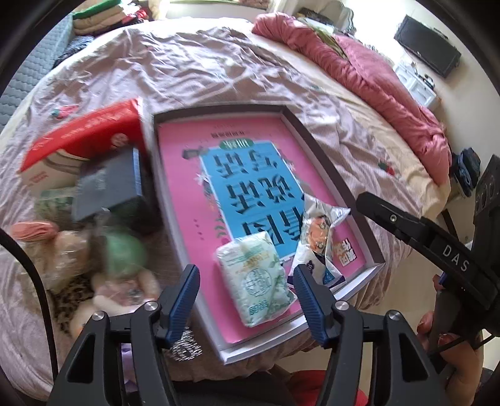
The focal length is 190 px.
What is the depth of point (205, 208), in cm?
20.6
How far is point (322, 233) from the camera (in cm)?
20.2
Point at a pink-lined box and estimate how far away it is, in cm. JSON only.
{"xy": [187, 175], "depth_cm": 21.8}
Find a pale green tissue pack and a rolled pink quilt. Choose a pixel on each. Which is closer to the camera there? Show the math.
Pale green tissue pack: at (259, 281), depth ~ 16.0 cm
Rolled pink quilt: at (375, 81), depth ~ 48.9 cm
Compare the depths: 16.0 < 48.9
Closer: pale green tissue pack
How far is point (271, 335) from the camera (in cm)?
15.2
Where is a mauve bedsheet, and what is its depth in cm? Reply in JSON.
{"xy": [187, 69], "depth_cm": 34.7}
